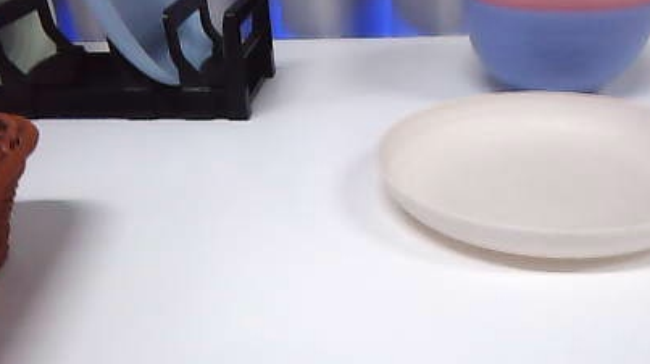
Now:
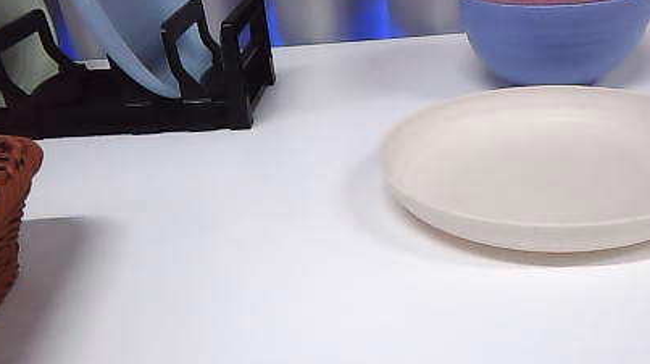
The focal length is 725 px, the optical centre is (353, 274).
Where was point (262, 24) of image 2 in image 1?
[264, 16]
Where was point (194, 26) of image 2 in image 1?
[196, 14]
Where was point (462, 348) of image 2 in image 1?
[456, 351]
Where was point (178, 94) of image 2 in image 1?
[176, 81]
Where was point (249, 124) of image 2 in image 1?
[247, 115]
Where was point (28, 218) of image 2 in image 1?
[20, 198]
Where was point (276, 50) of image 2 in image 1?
[277, 42]
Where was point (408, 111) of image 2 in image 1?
[408, 111]
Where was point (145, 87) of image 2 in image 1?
[144, 72]
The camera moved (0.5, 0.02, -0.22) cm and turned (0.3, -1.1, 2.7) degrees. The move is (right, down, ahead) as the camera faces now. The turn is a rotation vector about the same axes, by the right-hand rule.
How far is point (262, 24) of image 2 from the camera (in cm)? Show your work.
Match in image 1: (264, 16)
Lens distortion: small
Without the rotation = (264, 16) rotated by (-0.3, 1.1, -2.7) degrees = (266, 25)
Parallax in x = 266 - 262 = 4 px, too small to triangulate
Estimated depth ~ 61.2 cm
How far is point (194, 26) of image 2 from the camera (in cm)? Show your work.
Match in image 1: (196, 14)
Lens distortion: small
Without the rotation = (196, 14) rotated by (-0.3, 1.1, -2.7) degrees = (199, 27)
Parallax in x = 199 - 194 = 5 px, too small to triangulate
Estimated depth ~ 60.6 cm
